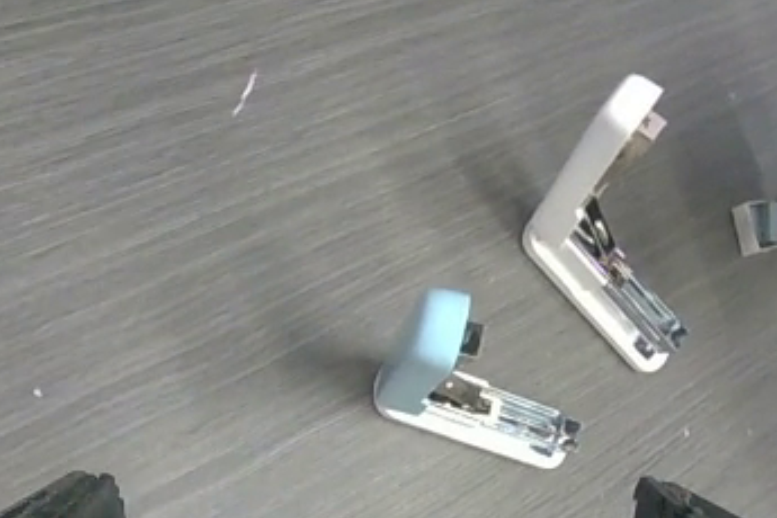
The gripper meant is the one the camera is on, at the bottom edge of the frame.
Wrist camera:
> What distance along the pointing axis separates the jaws from the stapler near (424, 393) in metres?
0.133 m.
> Figure out whether the stapler near (424, 393) lies left or right of the hand.
Right.
